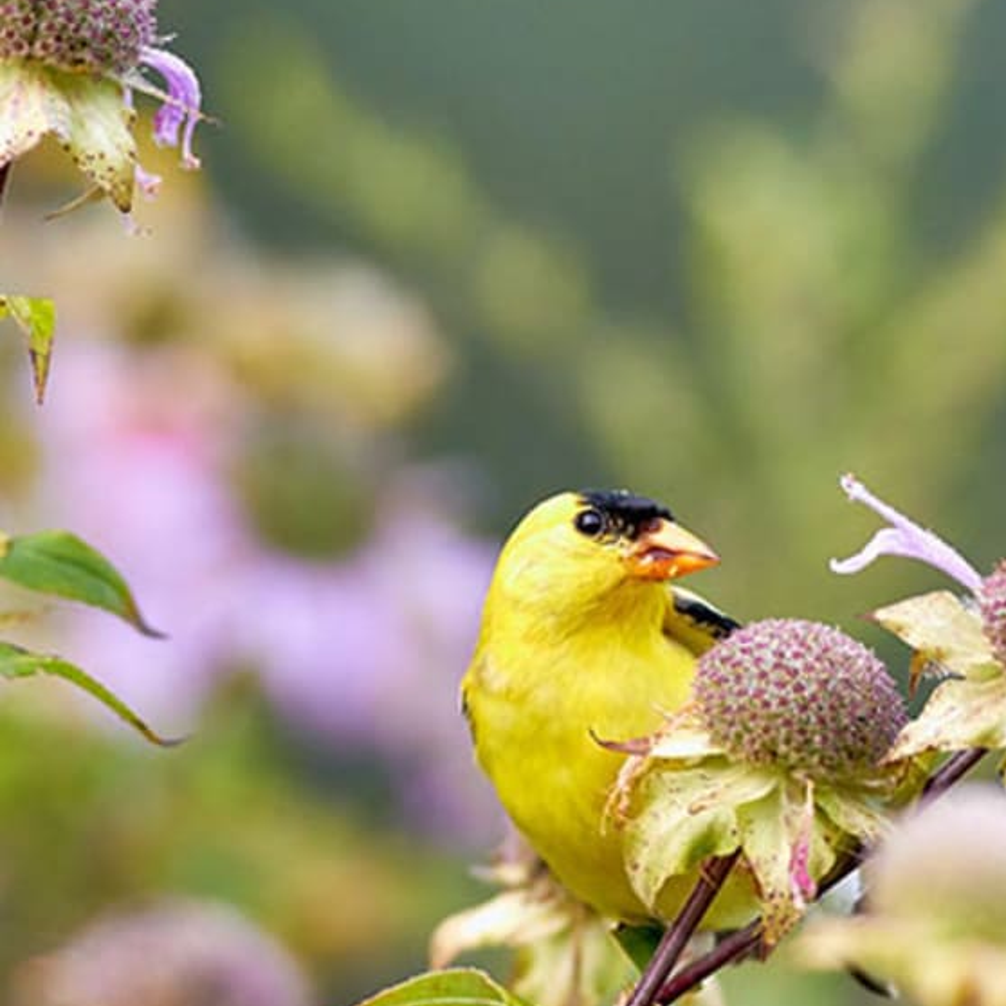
Q: Please, the length of the flower head at <765, 770>?
A: 2.7 inches.
Q: What's farther from the viewpoint: the branch at <723, 947> or the bud at <175, 988>?
A: The branch.
Q: Compared to 0.8 inches, is the flower head at <765, 770> wider?
A: Yes.
